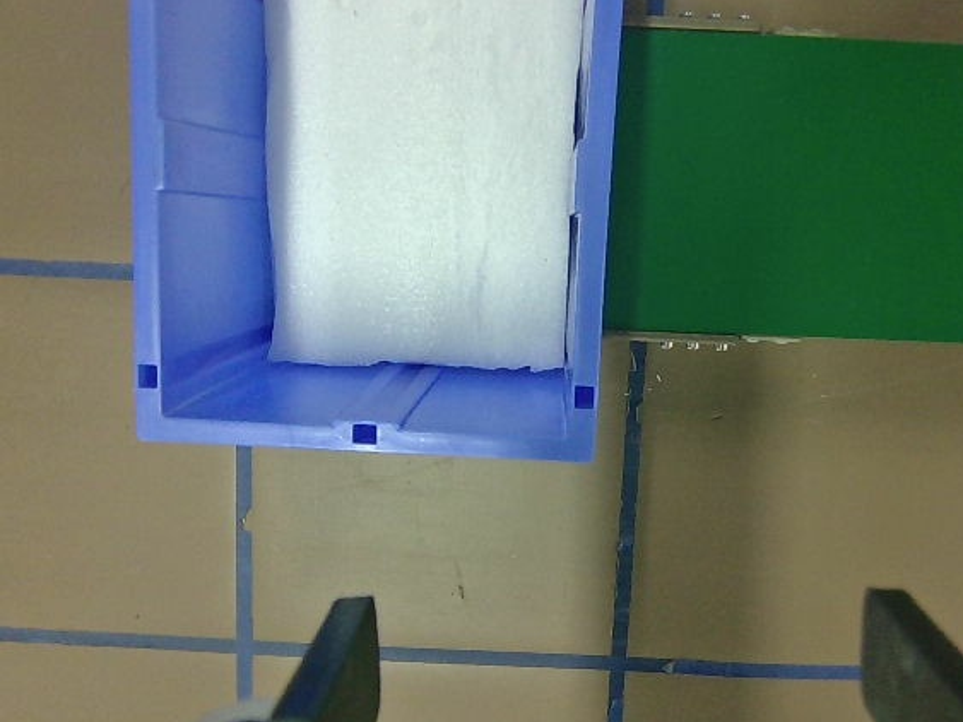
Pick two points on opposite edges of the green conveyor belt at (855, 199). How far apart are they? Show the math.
Real span ≈ 14.6 cm
Opposite edges: (849, 335), (863, 41)
Span in the image = sqrt((863 - 849)^2 + (335 - 41)^2) = 294 px
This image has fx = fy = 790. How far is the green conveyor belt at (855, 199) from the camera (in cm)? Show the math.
Distance from the camera = focal length * real span / span in the image = 790 * 14.6 / 294 = 39.2 cm
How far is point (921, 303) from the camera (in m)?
0.404
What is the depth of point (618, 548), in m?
0.500
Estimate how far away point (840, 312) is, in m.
0.405
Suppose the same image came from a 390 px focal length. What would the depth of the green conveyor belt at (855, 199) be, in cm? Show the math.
Distance from the camera = focal length * real span / span in the image = 390 * 14.6 / 294 = 19.4 cm
